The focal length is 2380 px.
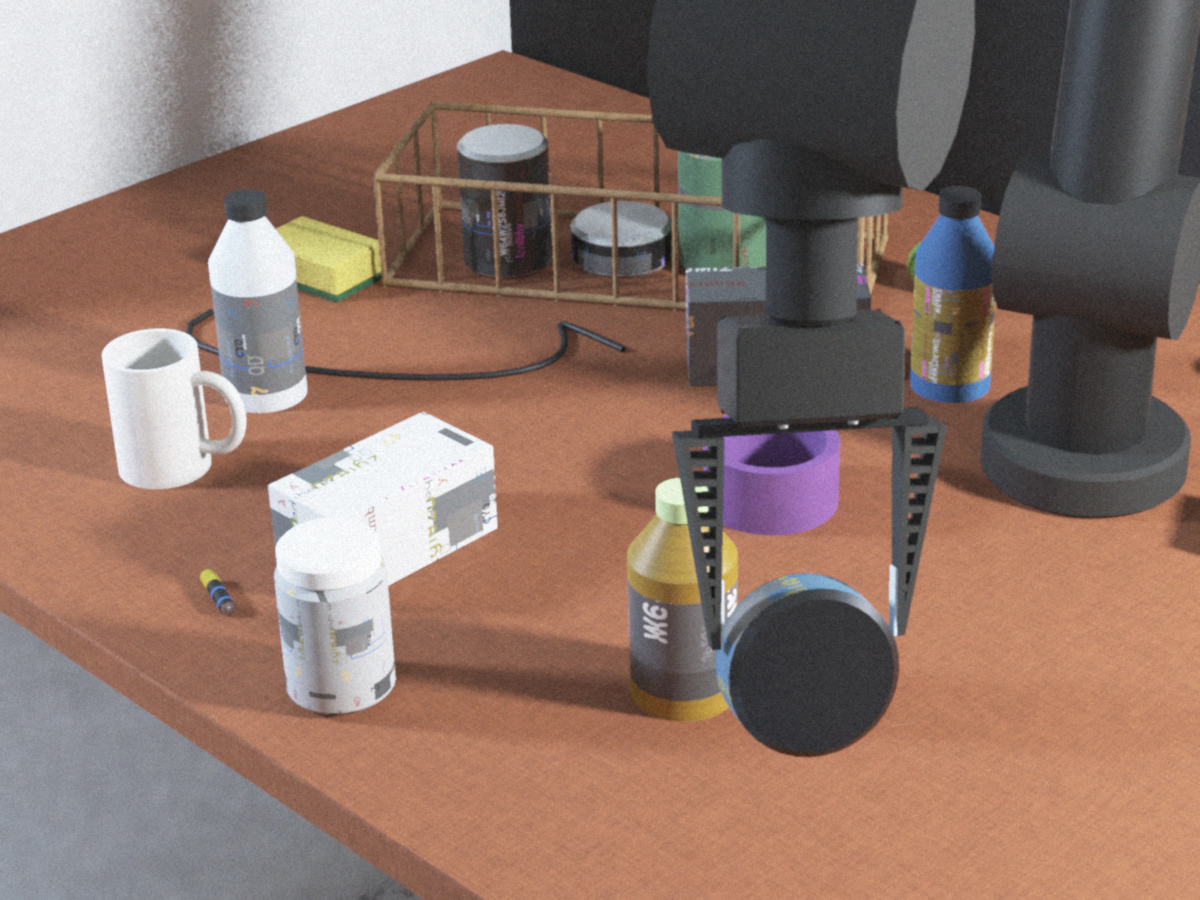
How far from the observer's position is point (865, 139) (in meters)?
1.04

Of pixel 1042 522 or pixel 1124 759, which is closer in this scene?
pixel 1124 759

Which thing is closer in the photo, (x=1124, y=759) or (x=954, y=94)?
(x=954, y=94)

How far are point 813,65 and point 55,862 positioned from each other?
5.207 ft

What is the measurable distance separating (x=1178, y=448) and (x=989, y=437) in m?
0.13

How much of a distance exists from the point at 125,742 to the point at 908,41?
5.130 ft

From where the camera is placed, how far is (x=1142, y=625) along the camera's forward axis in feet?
4.92

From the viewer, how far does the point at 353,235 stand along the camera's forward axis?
196.5cm

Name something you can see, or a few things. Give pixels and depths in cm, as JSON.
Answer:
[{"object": "bottle", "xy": [953, 303], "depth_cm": 171.8}, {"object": "sponge", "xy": [331, 259], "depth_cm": 192.5}]

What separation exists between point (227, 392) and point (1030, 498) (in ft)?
1.82

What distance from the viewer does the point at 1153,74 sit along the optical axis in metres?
1.51

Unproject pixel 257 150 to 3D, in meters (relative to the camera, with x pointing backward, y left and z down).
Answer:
(-2.214, 0.318, -0.278)

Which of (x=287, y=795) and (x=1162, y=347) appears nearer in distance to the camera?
(x=287, y=795)

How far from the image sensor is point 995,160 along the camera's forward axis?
203.9 centimetres

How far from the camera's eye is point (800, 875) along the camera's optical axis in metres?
1.30

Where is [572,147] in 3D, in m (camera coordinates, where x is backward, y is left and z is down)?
(-2.201, 0.025, -0.279)

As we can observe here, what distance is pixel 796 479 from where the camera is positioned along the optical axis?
5.201 ft

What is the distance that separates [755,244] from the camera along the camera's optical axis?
1.93 m
